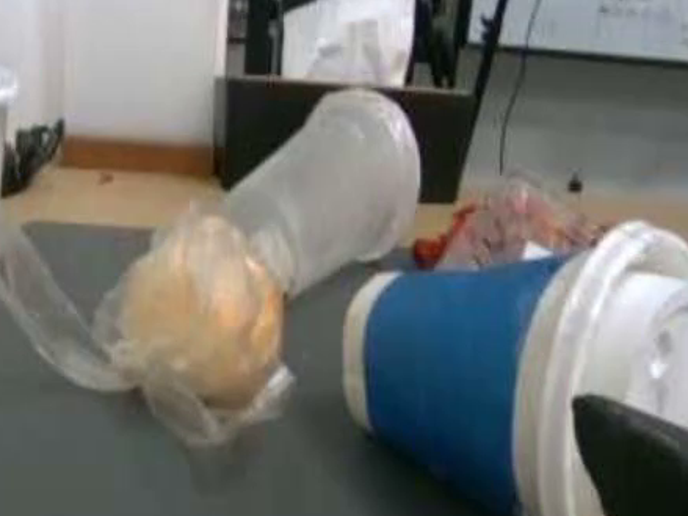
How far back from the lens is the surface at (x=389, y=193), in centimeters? Looks like 51 cm.
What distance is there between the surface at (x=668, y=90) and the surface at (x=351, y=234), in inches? Roughly 110 in.
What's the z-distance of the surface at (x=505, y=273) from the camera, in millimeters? 281 mm from the camera.
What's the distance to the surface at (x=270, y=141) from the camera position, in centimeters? Estimated at 70 cm.
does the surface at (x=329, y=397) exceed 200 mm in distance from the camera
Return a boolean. true
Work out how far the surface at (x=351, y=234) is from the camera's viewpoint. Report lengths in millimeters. 492 mm, roughly.
